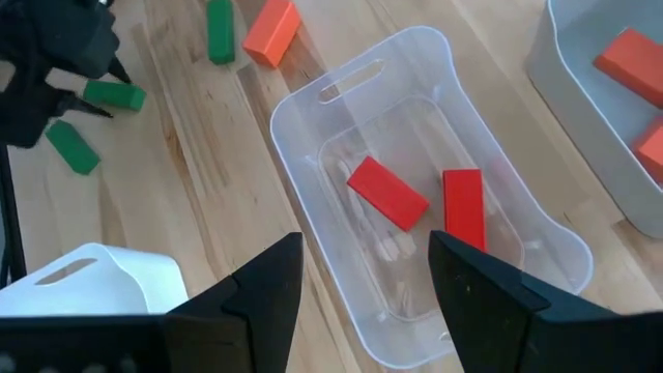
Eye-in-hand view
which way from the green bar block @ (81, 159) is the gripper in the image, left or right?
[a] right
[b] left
a
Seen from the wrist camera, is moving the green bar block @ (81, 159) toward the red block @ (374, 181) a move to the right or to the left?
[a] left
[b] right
b
